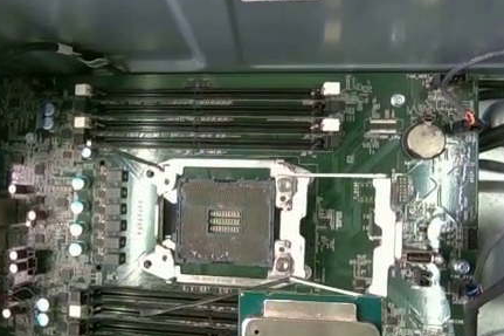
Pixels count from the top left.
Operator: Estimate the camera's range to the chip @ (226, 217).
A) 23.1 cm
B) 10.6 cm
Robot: A) 23.1 cm
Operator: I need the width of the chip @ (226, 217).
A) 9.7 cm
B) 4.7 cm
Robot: B) 4.7 cm
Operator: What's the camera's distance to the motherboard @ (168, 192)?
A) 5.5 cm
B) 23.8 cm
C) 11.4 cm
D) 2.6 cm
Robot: B) 23.8 cm
